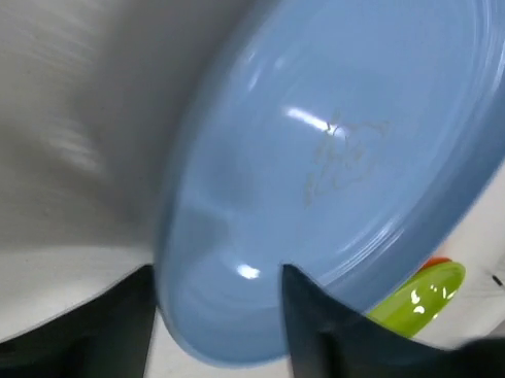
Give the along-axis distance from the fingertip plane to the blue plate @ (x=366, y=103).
~5.2 cm.

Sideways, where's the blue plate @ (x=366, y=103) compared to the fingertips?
5.7 cm to the right.

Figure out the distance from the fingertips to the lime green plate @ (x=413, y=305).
~28.4 cm.

